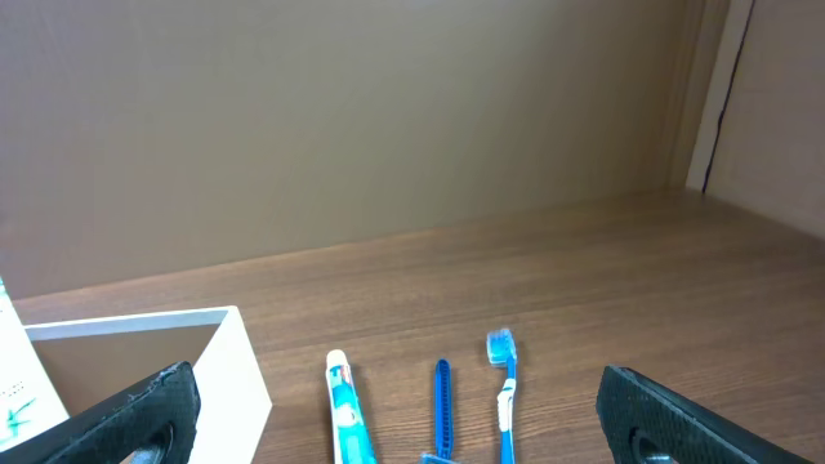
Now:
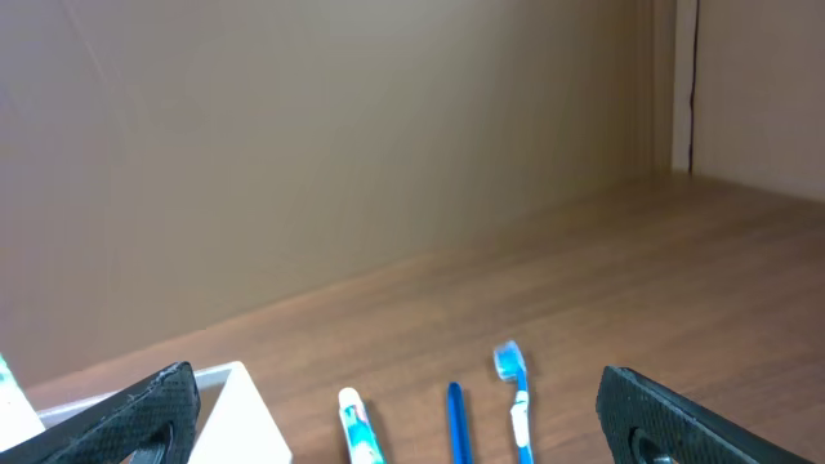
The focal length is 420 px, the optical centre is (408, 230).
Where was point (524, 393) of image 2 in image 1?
[512, 381]
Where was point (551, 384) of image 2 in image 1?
[540, 376]
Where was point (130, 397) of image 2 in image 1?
on the gripper
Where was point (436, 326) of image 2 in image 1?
[430, 303]
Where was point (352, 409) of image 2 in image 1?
[338, 370]
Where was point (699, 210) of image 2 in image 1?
[707, 231]
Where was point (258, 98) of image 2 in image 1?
[285, 43]
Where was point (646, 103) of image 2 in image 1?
[673, 116]
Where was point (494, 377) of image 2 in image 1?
[484, 360]
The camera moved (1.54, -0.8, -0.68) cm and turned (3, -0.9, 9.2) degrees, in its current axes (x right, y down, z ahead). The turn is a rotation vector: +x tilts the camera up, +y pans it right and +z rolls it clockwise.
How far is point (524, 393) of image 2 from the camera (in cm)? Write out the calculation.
Match in image 1: (512, 381)
Lens distortion: small
Without the rotation = (512, 381) rotated by (-3, 0.9, -9.2) degrees = (546, 387)
Parallax in x = 546 - 524 = 22 px
Pixels from centre = 546 - 408 = 138 px
Depth = (focal length · move right - pixels from centre · move ahead) / parallax = (420 · 1.54 - 138 · (-0.68)) / 22 = (646.8 - (-93.84)) / 22 = 740.64 / 22 = 33.7 cm
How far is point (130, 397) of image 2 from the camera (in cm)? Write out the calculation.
Match in image 1: it moves with the camera, so can't triangulate
Estimated depth ≈ 7.3 cm
